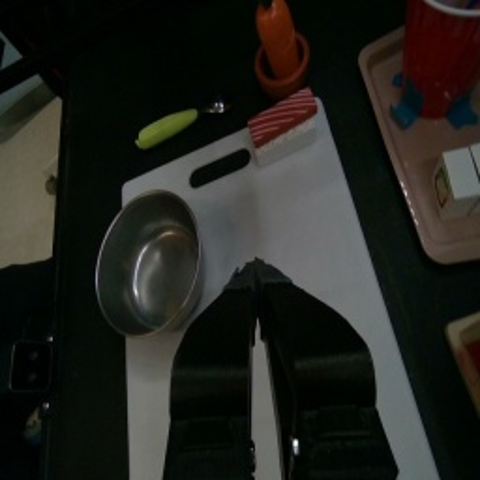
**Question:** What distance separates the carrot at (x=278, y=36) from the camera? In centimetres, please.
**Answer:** 31.3

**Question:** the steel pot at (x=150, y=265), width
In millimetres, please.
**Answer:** 106

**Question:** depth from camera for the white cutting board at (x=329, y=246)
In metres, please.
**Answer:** 0.302

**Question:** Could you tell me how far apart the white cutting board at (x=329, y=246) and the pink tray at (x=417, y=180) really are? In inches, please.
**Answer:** 4.0

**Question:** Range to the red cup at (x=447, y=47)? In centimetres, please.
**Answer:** 24.1

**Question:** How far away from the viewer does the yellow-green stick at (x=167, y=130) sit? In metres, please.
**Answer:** 0.393

